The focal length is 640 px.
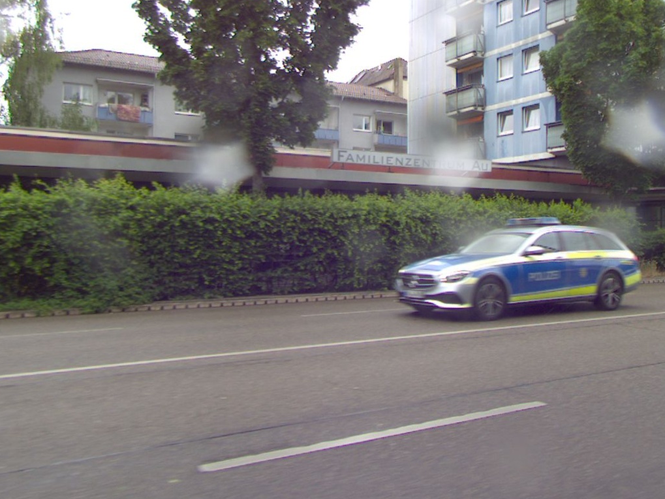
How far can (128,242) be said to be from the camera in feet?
42.8

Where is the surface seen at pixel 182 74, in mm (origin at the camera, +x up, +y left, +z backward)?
(4069, 3638, -15431)

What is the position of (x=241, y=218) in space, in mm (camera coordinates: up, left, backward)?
(658, 1992, -14018)

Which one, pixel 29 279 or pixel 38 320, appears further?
pixel 29 279

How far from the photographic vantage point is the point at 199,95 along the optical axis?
1587cm

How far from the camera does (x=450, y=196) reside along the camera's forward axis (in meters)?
18.4

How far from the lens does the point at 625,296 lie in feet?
37.1

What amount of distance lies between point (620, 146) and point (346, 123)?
3350 cm

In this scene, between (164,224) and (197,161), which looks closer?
(164,224)

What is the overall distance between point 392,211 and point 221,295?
4.80 metres

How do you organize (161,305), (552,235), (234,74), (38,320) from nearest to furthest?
(38,320) → (552,235) → (161,305) → (234,74)

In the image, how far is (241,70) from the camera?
15.2 metres

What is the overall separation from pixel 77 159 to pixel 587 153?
57.6ft

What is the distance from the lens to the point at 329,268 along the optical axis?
16.4 metres

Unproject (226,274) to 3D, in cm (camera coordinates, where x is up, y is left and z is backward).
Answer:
(-52, 232, -1415)

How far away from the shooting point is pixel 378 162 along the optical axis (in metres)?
21.8

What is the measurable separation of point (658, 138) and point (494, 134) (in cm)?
1224

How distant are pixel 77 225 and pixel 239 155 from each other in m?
5.24

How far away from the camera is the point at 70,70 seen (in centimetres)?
4344

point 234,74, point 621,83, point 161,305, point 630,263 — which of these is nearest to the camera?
point 630,263

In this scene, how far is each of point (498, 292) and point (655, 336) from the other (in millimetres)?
2602

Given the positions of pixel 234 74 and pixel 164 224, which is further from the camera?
pixel 234 74

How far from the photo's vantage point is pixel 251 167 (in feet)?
51.8
